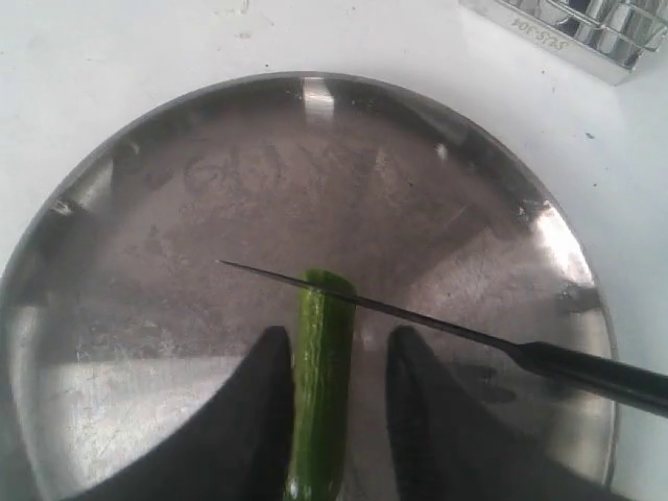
Give the pixel coordinates of the knife.
(438, 327)
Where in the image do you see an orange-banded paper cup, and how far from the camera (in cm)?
Can't see any orange-banded paper cup
